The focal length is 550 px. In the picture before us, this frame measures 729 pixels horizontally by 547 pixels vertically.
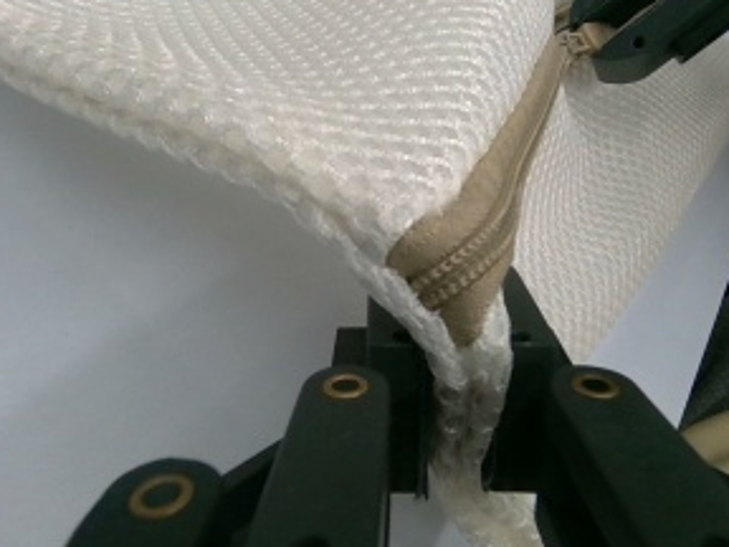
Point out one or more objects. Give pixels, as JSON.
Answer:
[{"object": "zipper", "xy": [504, 193]}]

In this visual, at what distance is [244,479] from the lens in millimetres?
62

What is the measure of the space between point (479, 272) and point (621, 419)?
27mm

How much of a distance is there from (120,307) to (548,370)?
0.08 metres

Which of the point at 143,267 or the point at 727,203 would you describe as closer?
the point at 143,267

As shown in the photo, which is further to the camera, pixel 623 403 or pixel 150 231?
pixel 150 231

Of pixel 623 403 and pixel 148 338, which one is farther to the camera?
pixel 148 338

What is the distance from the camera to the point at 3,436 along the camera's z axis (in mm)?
90

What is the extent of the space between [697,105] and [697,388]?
0.13 metres

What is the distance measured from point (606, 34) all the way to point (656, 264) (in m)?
0.07

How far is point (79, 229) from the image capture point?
11.1 centimetres

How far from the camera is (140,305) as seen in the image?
0.11 meters

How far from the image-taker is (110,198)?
0.12 meters

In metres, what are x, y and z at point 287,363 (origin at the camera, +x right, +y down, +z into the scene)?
(-0.016, 0.019, 0.116)

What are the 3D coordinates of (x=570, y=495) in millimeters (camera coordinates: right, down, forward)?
(24, 26, 64)

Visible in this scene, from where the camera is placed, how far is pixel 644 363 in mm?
153

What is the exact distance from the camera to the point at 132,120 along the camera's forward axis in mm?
84

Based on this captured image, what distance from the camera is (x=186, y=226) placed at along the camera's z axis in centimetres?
12.1
